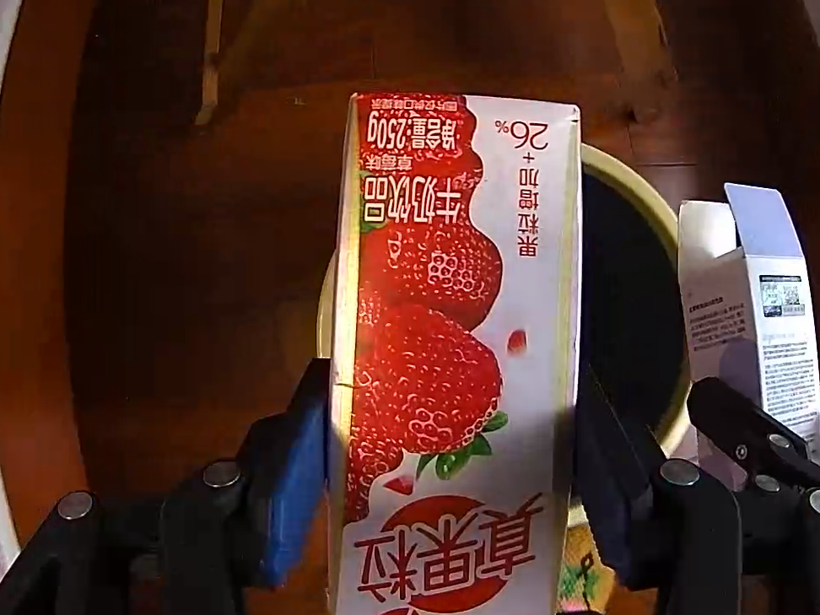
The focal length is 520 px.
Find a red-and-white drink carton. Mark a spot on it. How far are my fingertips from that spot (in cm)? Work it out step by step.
Where the fingertips would meet: at (449, 382), depth ~ 13.1 cm
Red-and-white drink carton: at (457, 314), depth ~ 10.5 cm
Forward = object depth - fingertip depth = 10.5 - 13.1 = -2.6 cm
Right of the fingertips ~ 0.2 cm
Down from the fingertips ~ -2.1 cm
Straight-line distance = sqrt(forward**2 + right**2 + down**2) = sqrt((-2.6)**2 + 0.2**2 + (-2.1)**2) = 3.3 cm
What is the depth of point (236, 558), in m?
0.06
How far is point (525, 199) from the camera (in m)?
0.11
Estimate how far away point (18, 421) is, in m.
0.27
